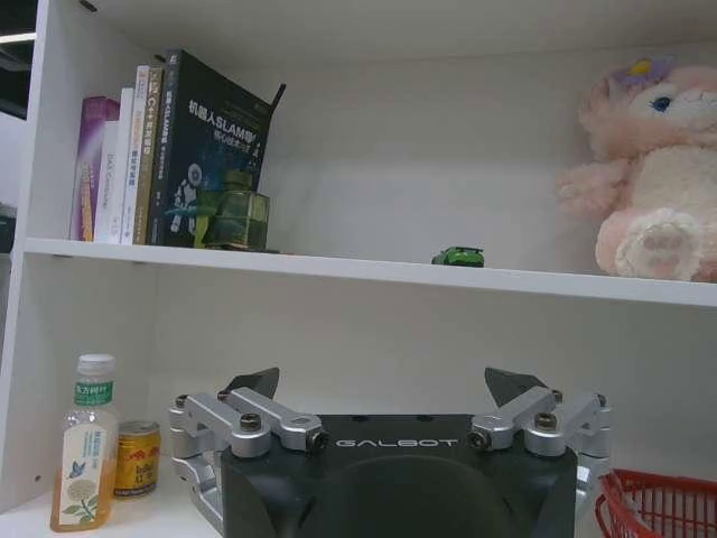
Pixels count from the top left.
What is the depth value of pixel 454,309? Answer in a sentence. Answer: Along the camera's viewing axis, pixel 454,309 is 0.63 m out.
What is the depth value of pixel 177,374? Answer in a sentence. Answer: Along the camera's viewing axis, pixel 177,374 is 0.76 m out.
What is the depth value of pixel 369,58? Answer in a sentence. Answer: Along the camera's viewing axis, pixel 369,58 is 0.67 m out.
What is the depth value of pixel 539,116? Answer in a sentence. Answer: Along the camera's viewing axis, pixel 539,116 is 0.61 m out.
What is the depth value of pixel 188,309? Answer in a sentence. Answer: Along the camera's viewing axis, pixel 188,309 is 0.76 m out.
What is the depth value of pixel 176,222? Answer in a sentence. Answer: Along the camera's viewing axis, pixel 176,222 is 0.58 m out.
